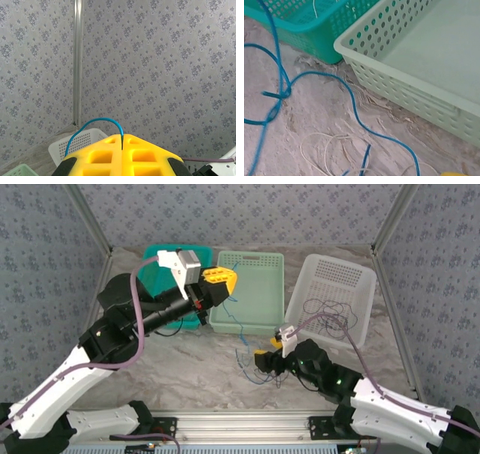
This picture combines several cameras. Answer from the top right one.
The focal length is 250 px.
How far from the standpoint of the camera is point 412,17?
38.7cm

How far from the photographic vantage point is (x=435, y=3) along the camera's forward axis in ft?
1.377

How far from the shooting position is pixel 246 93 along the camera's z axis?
0.411 m

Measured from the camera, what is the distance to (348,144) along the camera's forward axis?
29.8cm

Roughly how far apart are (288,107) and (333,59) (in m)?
0.102

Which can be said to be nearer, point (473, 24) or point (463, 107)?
point (463, 107)

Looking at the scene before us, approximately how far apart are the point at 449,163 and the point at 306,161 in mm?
164

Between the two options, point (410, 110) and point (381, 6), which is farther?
point (381, 6)

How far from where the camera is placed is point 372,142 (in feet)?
0.955

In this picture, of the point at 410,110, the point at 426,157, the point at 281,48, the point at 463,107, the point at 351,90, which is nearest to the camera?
the point at 463,107

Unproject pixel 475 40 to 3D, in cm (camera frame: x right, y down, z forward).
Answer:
(15.9, -6.6, 35.0)

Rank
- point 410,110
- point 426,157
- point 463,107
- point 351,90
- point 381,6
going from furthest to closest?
1. point 351,90
2. point 381,6
3. point 410,110
4. point 426,157
5. point 463,107

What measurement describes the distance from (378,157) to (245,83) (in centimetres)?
29.0

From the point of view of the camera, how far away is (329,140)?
0.309 metres

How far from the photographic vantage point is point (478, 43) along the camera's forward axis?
0.346m

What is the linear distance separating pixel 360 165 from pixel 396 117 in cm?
7.4

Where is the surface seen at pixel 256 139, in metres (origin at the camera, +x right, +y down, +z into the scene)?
(-0.152, 0.074, 0.340)

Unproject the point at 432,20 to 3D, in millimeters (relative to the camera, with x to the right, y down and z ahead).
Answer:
(114, -109, 402)

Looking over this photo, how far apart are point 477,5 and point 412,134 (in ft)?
0.815

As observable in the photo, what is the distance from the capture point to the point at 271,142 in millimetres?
330

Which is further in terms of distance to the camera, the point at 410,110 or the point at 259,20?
the point at 259,20

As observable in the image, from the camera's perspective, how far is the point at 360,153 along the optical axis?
28.6 cm

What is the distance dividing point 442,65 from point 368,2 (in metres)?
0.139
